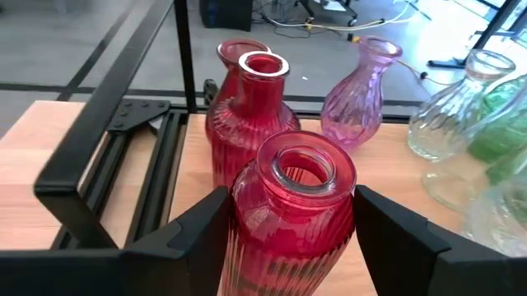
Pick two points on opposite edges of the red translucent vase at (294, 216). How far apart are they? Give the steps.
Actual size ≈ 4.4 cm
Edges: (234, 210), (353, 222)
Size in the image = √((353 - 234)² + (222 - 210)²) = 120 px
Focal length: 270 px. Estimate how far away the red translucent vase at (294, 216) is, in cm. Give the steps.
Depth = focal length · actual size / size in the image = 270 · 4.4 / 120 = 9.9 cm
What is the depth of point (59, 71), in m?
1.783
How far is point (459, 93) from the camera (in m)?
0.255
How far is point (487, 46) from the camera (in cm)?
250.9
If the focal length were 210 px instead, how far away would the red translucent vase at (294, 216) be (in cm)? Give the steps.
Depth = focal length · actual size / size in the image = 210 · 4.4 / 120 = 7.7 cm
